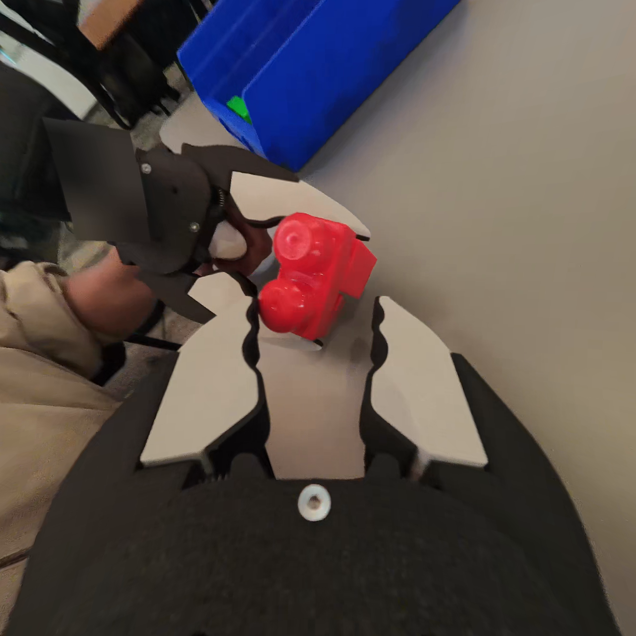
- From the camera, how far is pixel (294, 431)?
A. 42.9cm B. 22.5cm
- B
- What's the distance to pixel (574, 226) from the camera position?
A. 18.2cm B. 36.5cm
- A
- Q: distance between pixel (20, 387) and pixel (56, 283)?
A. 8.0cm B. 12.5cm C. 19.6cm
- B
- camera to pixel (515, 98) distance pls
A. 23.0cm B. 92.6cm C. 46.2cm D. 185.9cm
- A
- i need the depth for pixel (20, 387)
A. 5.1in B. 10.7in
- B
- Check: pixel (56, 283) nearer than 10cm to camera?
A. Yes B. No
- B
